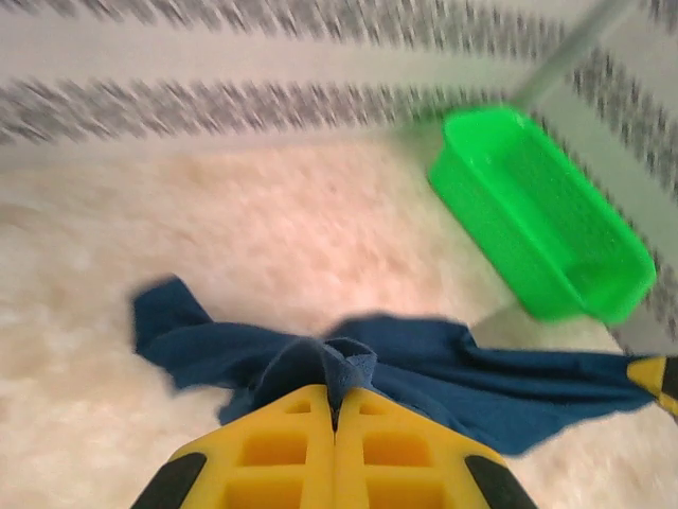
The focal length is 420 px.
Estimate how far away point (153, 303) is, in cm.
39.6
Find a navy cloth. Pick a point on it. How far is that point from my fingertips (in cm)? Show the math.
Where the fingertips would meet: pixel (335, 410), depth ≈ 9.4 cm
Navy cloth: pixel (504, 398), depth ≈ 45.2 cm
Ahead = object depth − fingertip depth = 45.2 − 9.4 = 35.8 cm
Right of the fingertips ≈ 18.8 cm
Down from the fingertips ≈ 11.9 cm
Straight-line distance = √(ahead² + right² + down²) = √(35.8² + 18.8² + 11.9²) = 42.2 cm
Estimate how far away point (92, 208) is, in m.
0.430
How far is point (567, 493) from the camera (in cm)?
48.4
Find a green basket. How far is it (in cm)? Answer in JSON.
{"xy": [570, 259], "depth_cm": 73.3}
